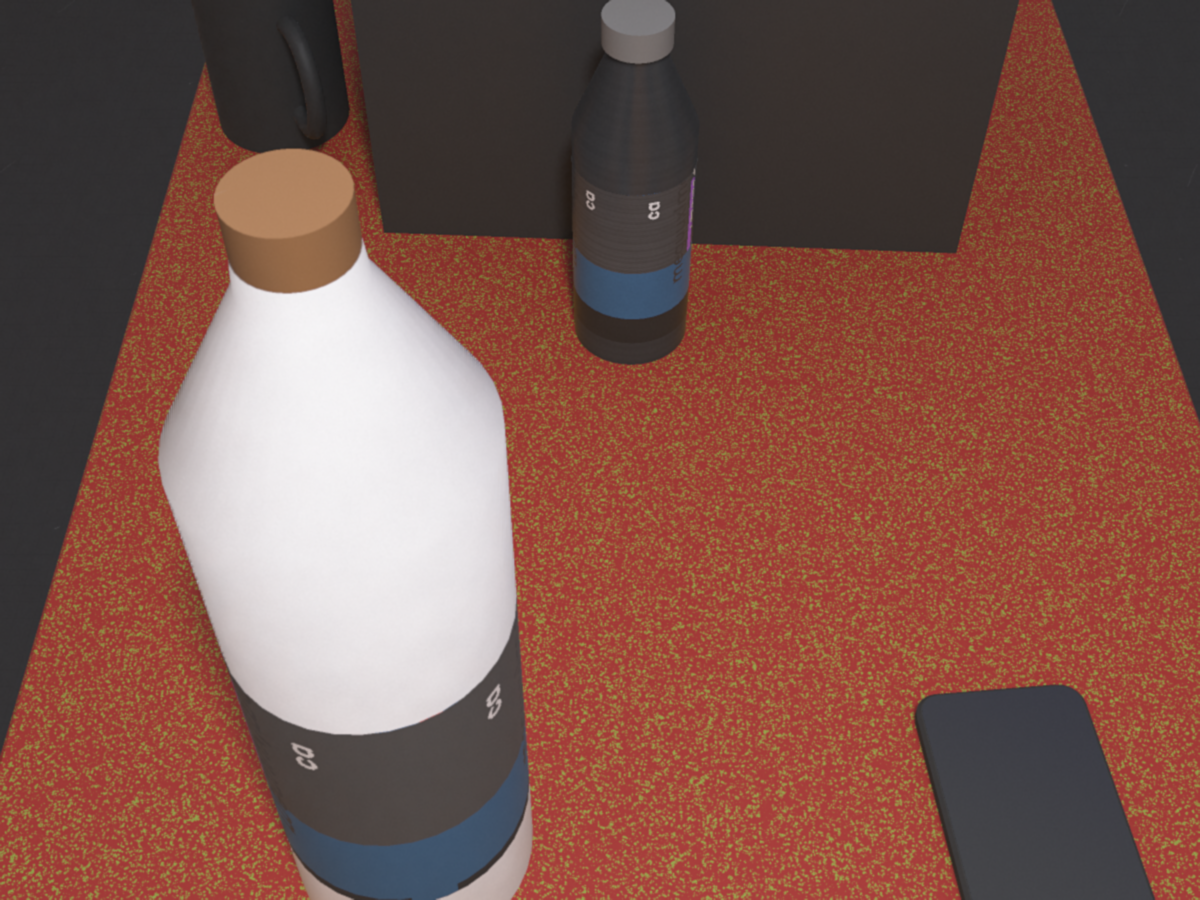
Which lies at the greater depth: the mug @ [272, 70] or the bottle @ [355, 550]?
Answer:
The mug.
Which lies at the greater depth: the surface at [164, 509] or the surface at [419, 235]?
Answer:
The surface at [419, 235].
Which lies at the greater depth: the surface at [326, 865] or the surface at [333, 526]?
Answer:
The surface at [326, 865].
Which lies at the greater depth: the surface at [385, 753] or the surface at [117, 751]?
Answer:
The surface at [117, 751].
